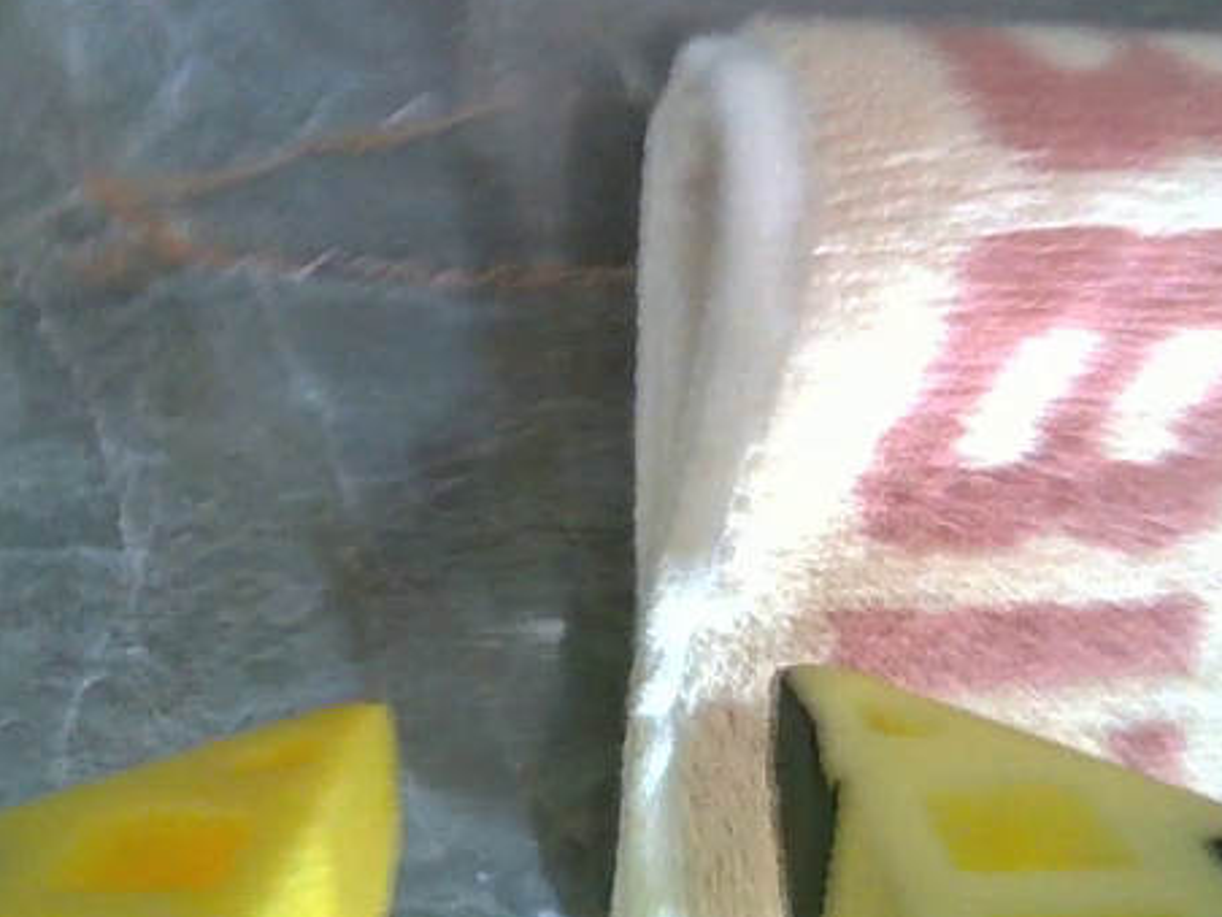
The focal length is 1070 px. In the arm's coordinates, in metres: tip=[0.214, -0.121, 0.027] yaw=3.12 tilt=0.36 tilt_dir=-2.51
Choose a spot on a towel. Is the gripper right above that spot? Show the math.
Towel: pixel (1042, 363)
Where the gripper would land: (532, 626)
Offset right in the picture ≈ 0.046 m
Offset up in the picture ≈ 0.028 m
Picture right, in the arm's axes = (cos(yaw), sin(yaw)) = (cos(3.12), sin(3.12)) = (-1.000, 0.022)
Picture up, in the arm's axes = (-sin(yaw), cos(yaw)) = (-0.022, -1.000)
Move = offset right × picture right + offset up × picture up = 0.046 × (-1.000, 0.022) + 0.028 × (-0.022, -1.000) = (-0.047, -0.027) m
Target = tip + move = (0.214, -0.121) + (-0.047, -0.027) = (0.167, -0.148) m
Length of the move = √((-0.047)² + (-0.027)²) = 0.054 m
Lined up (within 0.02 m)? 0.054 ≥ 0.02, so no
